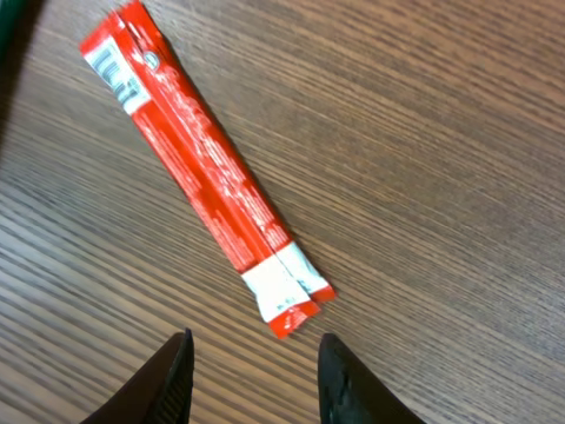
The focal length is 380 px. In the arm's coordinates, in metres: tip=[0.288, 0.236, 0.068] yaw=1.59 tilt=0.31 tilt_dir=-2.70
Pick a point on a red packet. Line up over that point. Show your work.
Red packet: at (126, 52)
Going straight down, the gripper lands at: (277, 268)
Gap right in the picture ~ -0.065 m
Gap up in the picture ~ 0.091 m
Picture right, in the arm's axes = (cos(yaw), sin(yaw)) = (cos(1.59), sin(1.59)) = (-0.019, 1.000)
Picture up, in the arm's axes = (-sin(yaw), cos(yaw)) = (-1.000, -0.019)
Move = gap right * picture right + gap up * picture up = -0.065 * (-0.019, 1.000) + 0.091 * (-1.000, -0.019) = (-0.090, -0.067) m
Goal = tip + move = (0.288, 0.236) + (-0.090, -0.067) = (0.198, 0.169) m
Distance to move = sqrt((-0.090)**2 + (-0.067)**2) = 0.112 m
Lined up before moving (within 0.02 m)? 0.112 >= 0.02, so no
